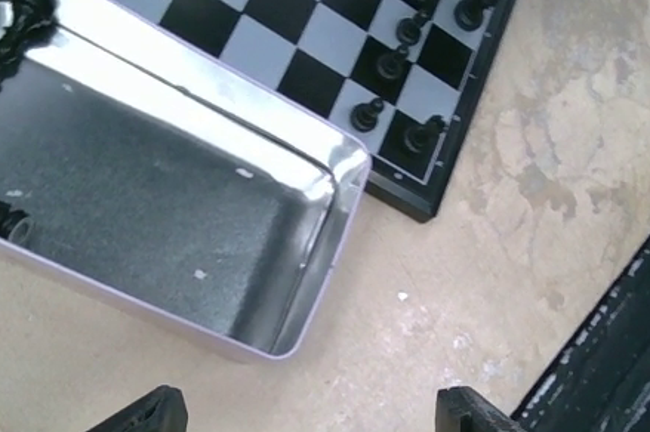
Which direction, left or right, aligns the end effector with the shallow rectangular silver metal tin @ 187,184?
The shallow rectangular silver metal tin @ 187,184 is positioned to the gripper's left.
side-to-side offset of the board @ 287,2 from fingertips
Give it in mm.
The side-to-side move that centers the gripper on the board @ 287,2 is 26mm left.
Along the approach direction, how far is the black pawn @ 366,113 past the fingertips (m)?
Projected onto the approach axis, the distance from the fingertips to the black pawn @ 366,113 comes to 0.21m.
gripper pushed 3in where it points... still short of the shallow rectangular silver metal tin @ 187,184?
yes
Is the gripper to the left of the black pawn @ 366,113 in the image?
yes
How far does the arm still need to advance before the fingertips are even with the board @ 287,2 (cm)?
The fingertips would draw even with the board @ 287,2 after a forward move of 26cm.
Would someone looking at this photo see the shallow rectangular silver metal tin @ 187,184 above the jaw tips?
Yes.
